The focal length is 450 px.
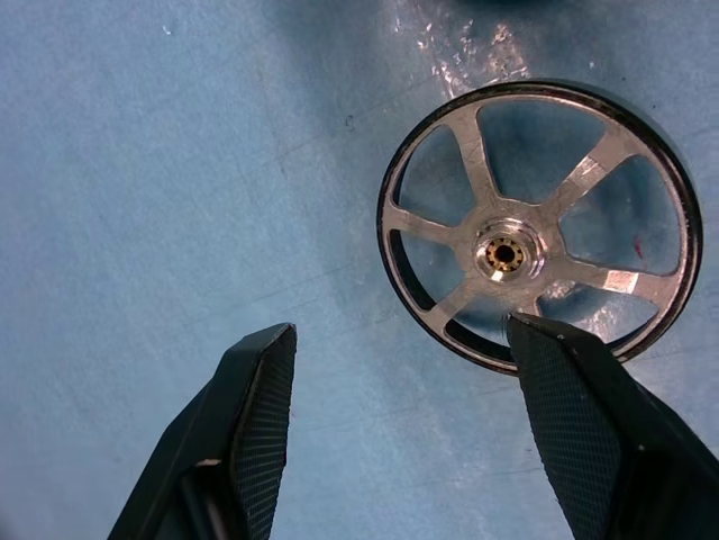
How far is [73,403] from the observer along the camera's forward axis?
0.862ft

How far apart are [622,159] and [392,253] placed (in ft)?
0.24

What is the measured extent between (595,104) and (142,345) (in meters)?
0.22

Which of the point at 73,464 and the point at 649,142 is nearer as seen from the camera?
the point at 649,142

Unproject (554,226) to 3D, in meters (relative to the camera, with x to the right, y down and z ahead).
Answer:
(0.049, -0.014, 0.111)

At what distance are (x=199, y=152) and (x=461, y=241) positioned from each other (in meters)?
0.11

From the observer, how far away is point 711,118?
0.12 meters

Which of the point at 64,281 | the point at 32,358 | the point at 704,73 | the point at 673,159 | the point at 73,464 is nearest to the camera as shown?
the point at 673,159

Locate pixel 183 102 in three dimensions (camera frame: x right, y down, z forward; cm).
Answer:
(-6.8, -6.9, 16.9)

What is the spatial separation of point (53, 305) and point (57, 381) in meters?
0.06

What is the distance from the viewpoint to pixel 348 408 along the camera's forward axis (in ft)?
0.64

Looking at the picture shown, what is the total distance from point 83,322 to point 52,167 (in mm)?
82

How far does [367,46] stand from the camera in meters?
0.14

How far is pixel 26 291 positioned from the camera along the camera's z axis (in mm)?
240

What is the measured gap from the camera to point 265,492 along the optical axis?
0.249 feet

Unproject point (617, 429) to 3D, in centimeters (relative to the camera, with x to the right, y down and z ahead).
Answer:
(3.8, 2.2, 6.4)

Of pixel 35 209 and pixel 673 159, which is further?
pixel 35 209

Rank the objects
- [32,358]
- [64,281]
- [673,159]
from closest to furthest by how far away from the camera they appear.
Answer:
[673,159]
[64,281]
[32,358]

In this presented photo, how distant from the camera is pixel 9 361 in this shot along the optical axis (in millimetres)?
271

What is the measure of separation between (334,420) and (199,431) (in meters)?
0.14

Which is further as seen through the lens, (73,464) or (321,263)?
(73,464)

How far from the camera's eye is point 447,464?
7.37 inches

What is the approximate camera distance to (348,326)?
18.0cm
